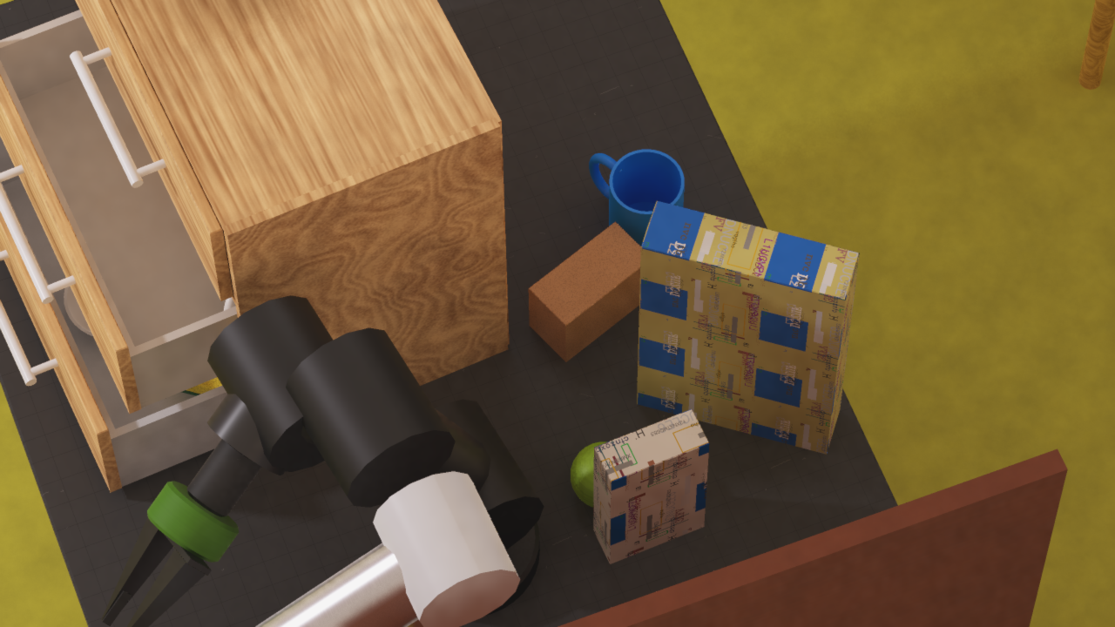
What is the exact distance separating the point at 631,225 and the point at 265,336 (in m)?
0.530

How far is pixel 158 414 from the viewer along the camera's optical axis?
3730mm

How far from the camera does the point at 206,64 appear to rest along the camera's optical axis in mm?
3547

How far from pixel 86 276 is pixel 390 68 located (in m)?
0.341

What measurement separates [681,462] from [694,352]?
129 millimetres

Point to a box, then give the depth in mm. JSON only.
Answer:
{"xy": [650, 486], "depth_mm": 3663}

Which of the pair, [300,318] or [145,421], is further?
[145,421]

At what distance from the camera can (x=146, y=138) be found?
363.5 cm

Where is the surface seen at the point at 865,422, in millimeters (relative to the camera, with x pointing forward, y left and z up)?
(4799, -370, -131)

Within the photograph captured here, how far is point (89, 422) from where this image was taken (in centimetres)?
371.9

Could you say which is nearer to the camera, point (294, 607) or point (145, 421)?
point (294, 607)

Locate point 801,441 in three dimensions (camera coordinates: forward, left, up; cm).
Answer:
(382.2, -23.4, -12.3)

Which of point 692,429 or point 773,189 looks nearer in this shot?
point 692,429

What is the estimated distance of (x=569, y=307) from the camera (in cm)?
382.0

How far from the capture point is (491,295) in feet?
12.389

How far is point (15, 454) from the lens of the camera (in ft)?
15.701

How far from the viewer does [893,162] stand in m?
4.970

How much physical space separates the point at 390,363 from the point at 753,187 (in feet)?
5.246
